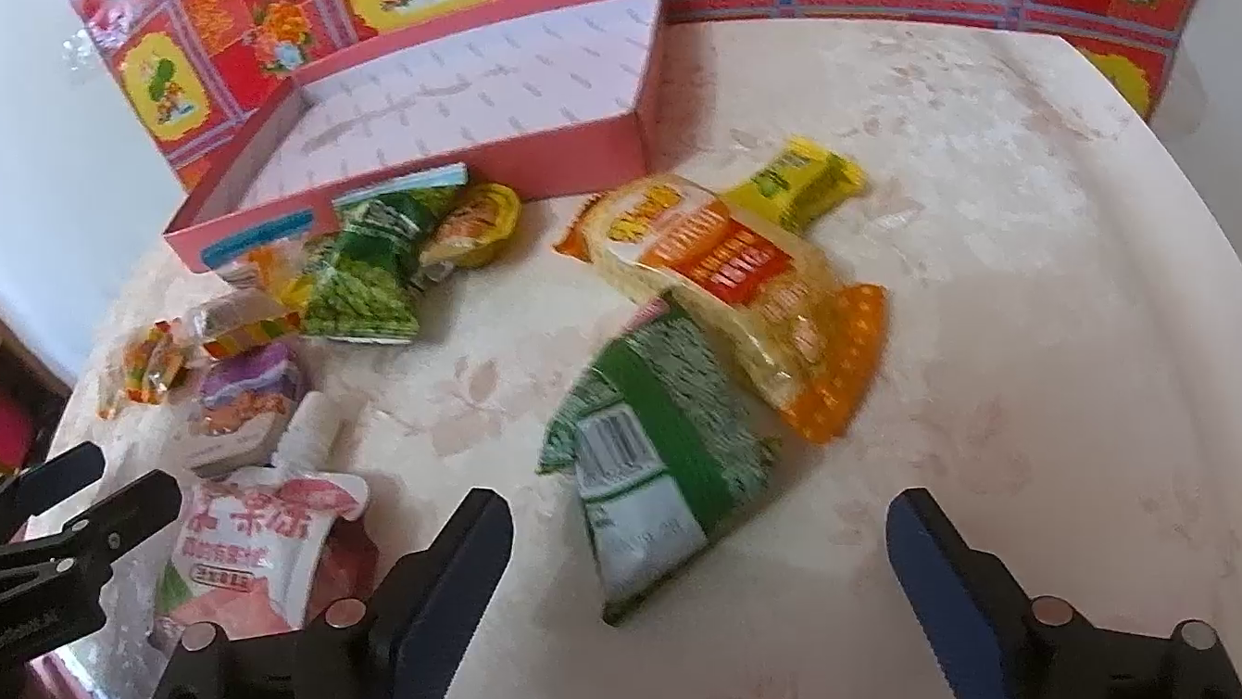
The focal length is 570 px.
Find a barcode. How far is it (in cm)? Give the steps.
Position in the image: (614, 454)
Edges: (595, 414), (623, 484)
Size in pixels = √((623 − 595)² + (484 − 414)²) = 75 px
True size ≈ 1.5 cm
Depth = focal length × true size ÷ size in pixels = 570 × 1.5 ÷ 75 = 11.4 cm
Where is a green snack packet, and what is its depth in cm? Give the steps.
Position in the image: (660, 446)
Edges: (576, 382), (711, 543)
Size in pixels = √((711 − 576)² + (543 − 382)²) = 210 px
True size ≈ 4.4 cm
Depth = focal length × true size ÷ size in pixels = 570 × 4.4 ÷ 210 = 11.9 cm
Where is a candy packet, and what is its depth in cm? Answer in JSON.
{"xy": [804, 336], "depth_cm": 14.2}
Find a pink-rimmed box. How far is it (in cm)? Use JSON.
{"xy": [537, 90], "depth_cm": 26.2}
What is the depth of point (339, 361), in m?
0.175
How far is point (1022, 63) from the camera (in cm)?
24.8
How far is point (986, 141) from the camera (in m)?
0.200
